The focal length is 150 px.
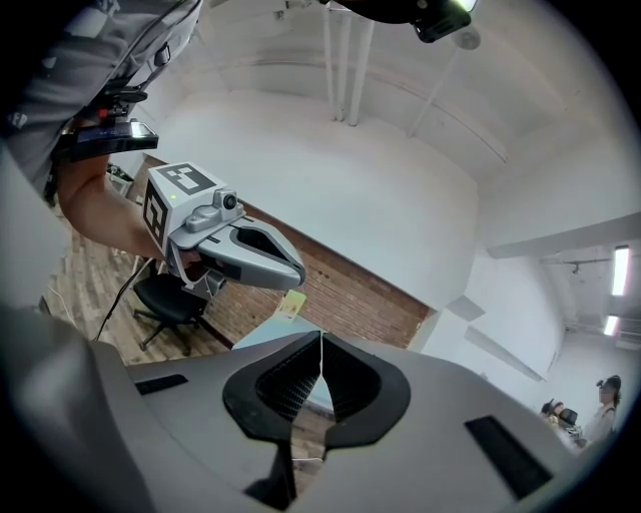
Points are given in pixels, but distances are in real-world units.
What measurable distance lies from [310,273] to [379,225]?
74.0 cm

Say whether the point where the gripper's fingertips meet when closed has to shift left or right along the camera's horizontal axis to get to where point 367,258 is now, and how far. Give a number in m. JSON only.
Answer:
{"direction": "right", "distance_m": 0.401}

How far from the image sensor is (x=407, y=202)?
124.9cm

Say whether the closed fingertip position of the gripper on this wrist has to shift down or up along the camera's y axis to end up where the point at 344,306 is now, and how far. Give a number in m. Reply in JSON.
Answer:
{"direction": "down", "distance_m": 0.371}

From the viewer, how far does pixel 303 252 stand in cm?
140.7

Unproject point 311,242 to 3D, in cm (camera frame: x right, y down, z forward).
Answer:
(-7.4, -16.0, 140.8)

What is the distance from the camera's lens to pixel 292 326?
1.076 m

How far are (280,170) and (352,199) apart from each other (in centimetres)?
74.6

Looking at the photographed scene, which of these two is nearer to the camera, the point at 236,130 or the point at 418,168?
the point at 418,168

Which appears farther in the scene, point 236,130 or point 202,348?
point 236,130

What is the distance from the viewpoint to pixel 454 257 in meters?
1.190

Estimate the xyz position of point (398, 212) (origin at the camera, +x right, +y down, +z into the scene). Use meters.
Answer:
(0.705, -0.426, 1.245)

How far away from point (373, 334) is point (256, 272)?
1484 millimetres

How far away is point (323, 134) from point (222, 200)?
1755 millimetres

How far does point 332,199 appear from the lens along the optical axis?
1.280 metres

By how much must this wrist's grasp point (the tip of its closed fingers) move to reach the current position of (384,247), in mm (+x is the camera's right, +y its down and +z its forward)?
(553, -156, 1123)

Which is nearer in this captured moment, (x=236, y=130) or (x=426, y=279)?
(x=426, y=279)

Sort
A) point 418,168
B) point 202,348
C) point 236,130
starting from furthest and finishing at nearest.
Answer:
point 236,130 > point 418,168 > point 202,348

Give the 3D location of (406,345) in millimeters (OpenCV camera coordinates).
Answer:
(868, 857, 1290)

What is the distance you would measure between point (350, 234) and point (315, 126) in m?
1.305

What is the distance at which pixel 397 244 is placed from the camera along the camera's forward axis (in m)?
1.225

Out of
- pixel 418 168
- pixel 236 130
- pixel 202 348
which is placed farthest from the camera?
pixel 236 130

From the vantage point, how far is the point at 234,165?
1363 mm

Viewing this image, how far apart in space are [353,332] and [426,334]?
699 millimetres

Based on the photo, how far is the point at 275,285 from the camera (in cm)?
14.3

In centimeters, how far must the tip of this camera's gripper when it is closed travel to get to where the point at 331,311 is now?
132.2

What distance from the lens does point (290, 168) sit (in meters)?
1.324
